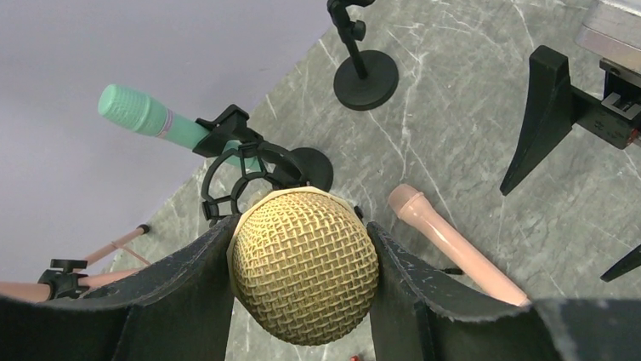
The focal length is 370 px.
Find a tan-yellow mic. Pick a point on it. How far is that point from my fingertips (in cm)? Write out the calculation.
Where the fingertips would meet: at (305, 226), depth ≈ 14.9 cm
Tan-yellow mic: at (302, 254), depth ≈ 11.1 cm
Ahead = object depth − fingertip depth = 11.1 − 14.9 = -3.8 cm
Right of the fingertips ≈ 0.1 cm
Down from the fingertips ≈ 0.4 cm
Distance = √(ahead² + right² + down²) = √((-3.8)² + 0.1² + 0.4²) = 3.8 cm
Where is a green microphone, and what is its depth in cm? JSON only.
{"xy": [129, 107], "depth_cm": 38.4}
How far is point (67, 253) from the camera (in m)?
0.672
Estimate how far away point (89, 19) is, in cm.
46.1
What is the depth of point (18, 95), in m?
0.465
